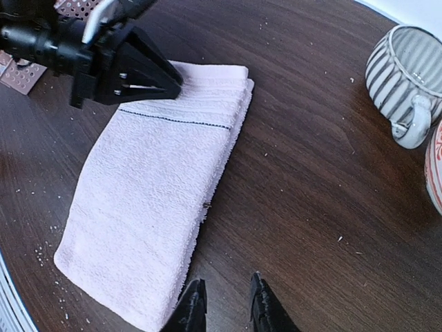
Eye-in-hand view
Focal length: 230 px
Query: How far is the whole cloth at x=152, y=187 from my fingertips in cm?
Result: 15.7
